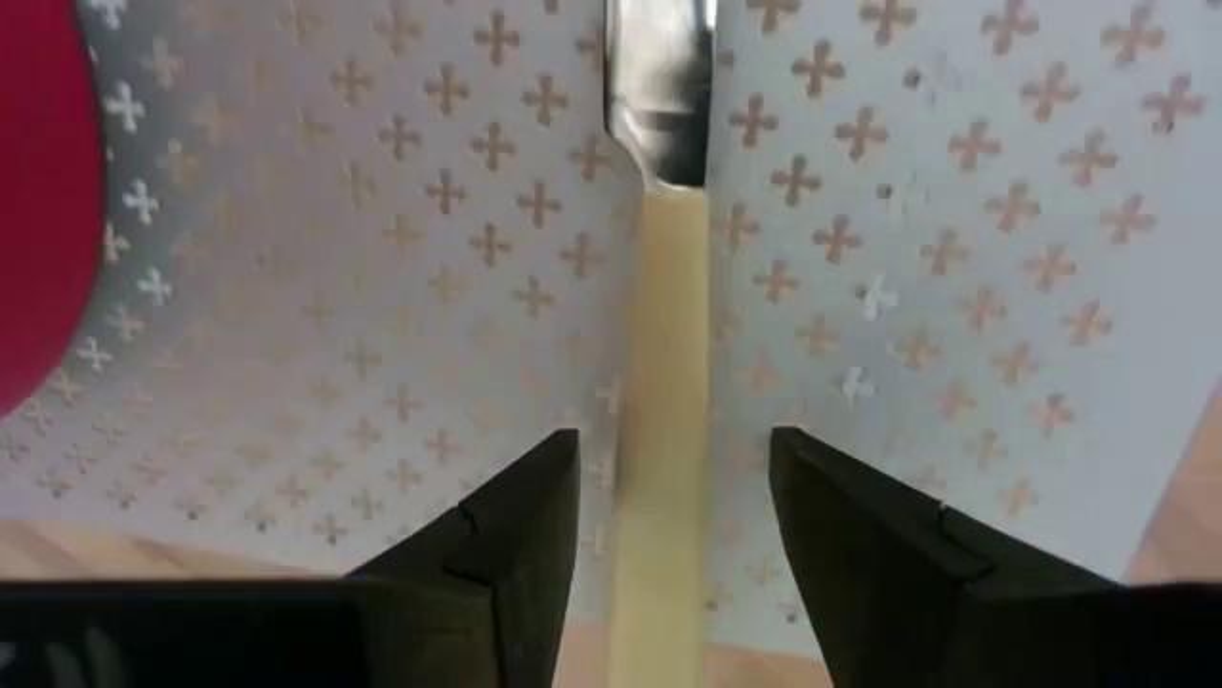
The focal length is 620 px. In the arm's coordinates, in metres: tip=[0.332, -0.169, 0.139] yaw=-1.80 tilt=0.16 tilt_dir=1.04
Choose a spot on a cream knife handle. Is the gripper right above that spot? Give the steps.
Cream knife handle: pixel (663, 476)
Spot straight below the gripper: (673, 451)
Error right in the picture ≈ -0.002 m
Error up in the picture ≈ -0.001 m
Picture right, in the arm's axes = (cos(yaw), sin(yaw)) = (cos(-1.80), sin(-1.80)) = (-0.227, -0.974)
Picture up, in the arm's axes = (-sin(yaw), cos(yaw)) = (0.974, -0.227)
Move = error right × picture right + error up × picture up = -0.002 × (-0.227, -0.974) + (-0.001) × (0.974, -0.227) = (-0.001, 0.002) m
Goal = tip + move = (0.332, -0.169) + (-0.001, 0.002) = (0.331, -0.167) m
Length of the move = √((-0.001)² + 0.002²) = 0.002 m
Lined up (within 0.02 m)? 0.002 < 0.02, so yes
